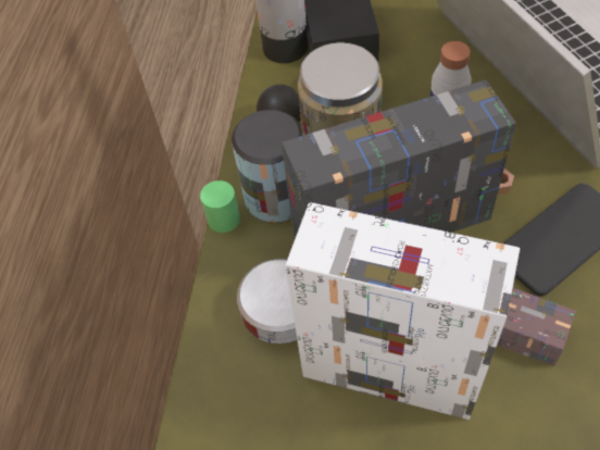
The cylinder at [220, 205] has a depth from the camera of 79.7cm.
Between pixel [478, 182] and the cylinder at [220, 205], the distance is 27.3cm.
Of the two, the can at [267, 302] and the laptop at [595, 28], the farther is the laptop.
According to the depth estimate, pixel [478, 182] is 75.0cm from the camera.
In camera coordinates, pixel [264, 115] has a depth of 78.2cm.
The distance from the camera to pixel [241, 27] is 241.2cm.
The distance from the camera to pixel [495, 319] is 52.5cm.
